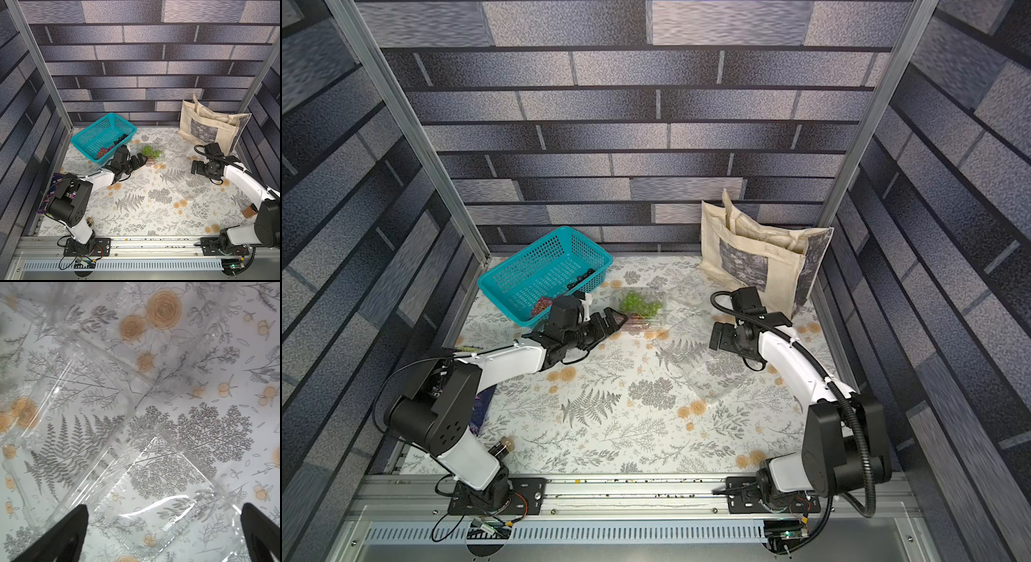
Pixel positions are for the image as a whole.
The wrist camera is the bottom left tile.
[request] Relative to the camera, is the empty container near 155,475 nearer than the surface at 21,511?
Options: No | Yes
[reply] Yes
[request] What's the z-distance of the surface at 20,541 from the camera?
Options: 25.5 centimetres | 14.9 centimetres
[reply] 25.5 centimetres
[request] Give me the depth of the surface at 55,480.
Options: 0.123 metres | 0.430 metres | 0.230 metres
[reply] 0.230 metres
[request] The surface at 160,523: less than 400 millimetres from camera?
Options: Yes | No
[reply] Yes
